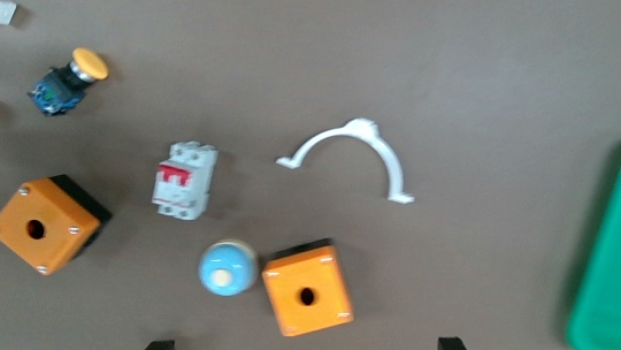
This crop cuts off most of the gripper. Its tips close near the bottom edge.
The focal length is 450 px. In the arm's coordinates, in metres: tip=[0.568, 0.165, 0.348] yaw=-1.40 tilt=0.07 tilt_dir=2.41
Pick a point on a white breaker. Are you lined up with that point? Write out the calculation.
White breaker: pixel (184, 174)
Going straight down, the gripper lands at: (339, 188)
Offset right in the image ~ -0.153 m
Offset up in the image ~ 0.026 m
Image right, in the arm's axes = (cos(yaw), sin(yaw)) = (cos(-1.40), sin(-1.40)) = (0.170, -0.985)
Image up, in the arm's axes = (-sin(yaw), cos(yaw)) = (0.985, 0.170)
Move = offset right * image right + offset up * image up = -0.153 * (0.170, -0.985) + 0.026 * (0.985, 0.170) = (0.000, 0.155) m
New position = tip + move = (0.568, 0.165) + (0.000, 0.155) = (0.568, 0.320) m
Length of the move = sqrt(0.000**2 + 0.155**2) = 0.155 m
Lined up (within 0.02 m)? 0.155 >= 0.02, so no
